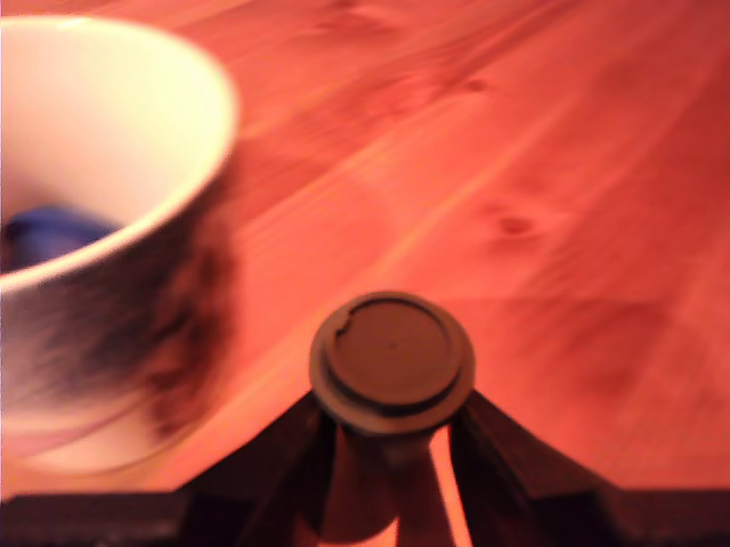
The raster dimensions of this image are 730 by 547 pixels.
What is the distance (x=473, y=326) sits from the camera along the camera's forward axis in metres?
0.174

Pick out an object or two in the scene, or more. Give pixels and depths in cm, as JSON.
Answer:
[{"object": "near-black capsule", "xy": [390, 361], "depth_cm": 10.0}, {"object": "table", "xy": [546, 171], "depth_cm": 23.2}, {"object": "coffee cup", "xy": [108, 245], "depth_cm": 7.8}]

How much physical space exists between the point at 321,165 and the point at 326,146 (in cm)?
1.4

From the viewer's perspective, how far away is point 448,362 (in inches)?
3.96

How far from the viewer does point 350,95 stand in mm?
257

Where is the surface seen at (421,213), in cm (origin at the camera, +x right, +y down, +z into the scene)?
(2.1, -2.6, 20.7)

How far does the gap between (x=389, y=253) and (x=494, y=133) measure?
97 millimetres

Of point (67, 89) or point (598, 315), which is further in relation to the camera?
point (598, 315)

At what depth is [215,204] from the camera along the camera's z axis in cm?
9.6

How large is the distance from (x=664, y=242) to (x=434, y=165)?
9.9 cm

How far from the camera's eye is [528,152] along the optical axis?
0.240 m

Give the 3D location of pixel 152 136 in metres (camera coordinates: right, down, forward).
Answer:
(-0.054, -0.036, 0.131)

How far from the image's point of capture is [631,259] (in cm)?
20.1

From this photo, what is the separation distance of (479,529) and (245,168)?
167 mm

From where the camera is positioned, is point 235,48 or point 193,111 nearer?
point 193,111

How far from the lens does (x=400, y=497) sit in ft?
0.451

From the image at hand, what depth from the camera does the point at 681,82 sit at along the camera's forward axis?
0.295 meters

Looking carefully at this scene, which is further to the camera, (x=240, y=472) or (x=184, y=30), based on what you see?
(x=184, y=30)
